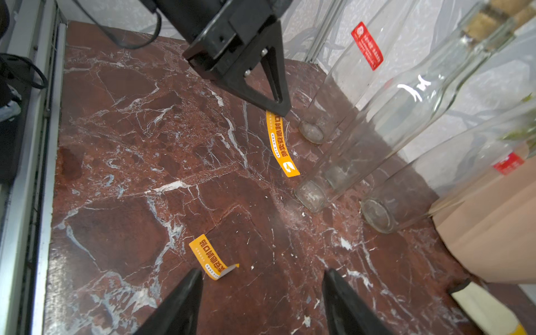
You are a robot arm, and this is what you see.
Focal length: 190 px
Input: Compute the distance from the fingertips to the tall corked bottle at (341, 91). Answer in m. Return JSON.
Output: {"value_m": 0.333}
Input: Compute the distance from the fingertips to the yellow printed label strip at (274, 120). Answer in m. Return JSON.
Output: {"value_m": 0.144}
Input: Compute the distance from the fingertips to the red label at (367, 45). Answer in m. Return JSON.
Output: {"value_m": 0.338}
